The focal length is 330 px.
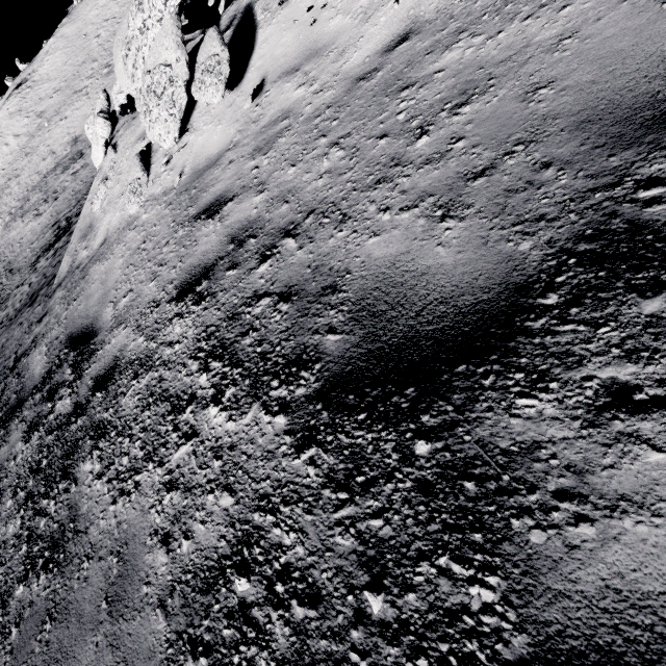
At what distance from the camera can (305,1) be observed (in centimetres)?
414

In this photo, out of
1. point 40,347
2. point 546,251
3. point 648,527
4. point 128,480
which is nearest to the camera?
point 648,527

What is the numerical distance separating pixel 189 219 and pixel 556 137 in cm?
342

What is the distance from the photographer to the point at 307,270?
210cm

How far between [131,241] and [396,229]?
4.30 metres

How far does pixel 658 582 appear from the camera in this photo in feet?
2.60

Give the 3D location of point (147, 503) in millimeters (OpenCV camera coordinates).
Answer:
(-1113, 1020, 1996)

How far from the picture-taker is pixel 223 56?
4016 millimetres

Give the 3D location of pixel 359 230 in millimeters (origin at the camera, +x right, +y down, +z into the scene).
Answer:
(160, -617, 2004)

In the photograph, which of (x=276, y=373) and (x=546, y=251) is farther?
(x=276, y=373)

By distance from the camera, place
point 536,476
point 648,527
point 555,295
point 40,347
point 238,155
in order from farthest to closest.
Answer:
point 40,347 > point 238,155 > point 555,295 > point 536,476 > point 648,527

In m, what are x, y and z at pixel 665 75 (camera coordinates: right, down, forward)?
(1.39, -1.07, 1.39)

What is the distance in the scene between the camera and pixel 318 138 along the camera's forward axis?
2877 mm

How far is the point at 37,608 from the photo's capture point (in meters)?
2.15

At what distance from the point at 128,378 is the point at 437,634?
285 centimetres

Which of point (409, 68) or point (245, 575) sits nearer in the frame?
point (245, 575)

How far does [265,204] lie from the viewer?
2848 mm

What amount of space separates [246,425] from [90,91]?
6052 cm

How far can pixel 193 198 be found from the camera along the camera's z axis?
156 inches

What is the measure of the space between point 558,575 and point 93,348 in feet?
14.5

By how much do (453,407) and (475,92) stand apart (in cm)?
195

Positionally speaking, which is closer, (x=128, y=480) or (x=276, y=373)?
(x=276, y=373)

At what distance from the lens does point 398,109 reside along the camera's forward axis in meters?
2.40
